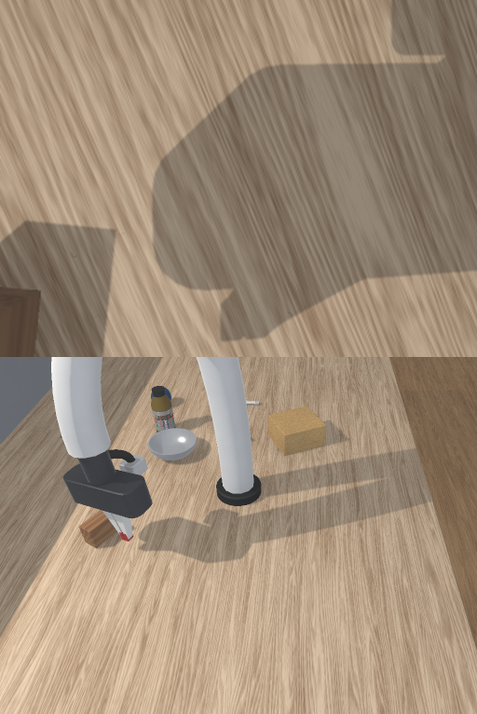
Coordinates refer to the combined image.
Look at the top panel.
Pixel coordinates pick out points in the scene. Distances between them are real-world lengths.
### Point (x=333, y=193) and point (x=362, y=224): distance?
1.7 cm.

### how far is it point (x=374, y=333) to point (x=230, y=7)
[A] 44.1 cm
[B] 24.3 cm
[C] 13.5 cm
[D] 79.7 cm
C

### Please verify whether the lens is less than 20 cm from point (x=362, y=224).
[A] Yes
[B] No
A

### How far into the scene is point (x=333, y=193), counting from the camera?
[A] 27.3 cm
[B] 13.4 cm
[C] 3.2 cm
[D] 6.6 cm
B

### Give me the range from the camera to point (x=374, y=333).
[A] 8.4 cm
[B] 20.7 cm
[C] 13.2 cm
C

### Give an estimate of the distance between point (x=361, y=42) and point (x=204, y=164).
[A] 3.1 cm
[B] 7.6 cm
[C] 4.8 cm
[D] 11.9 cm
B

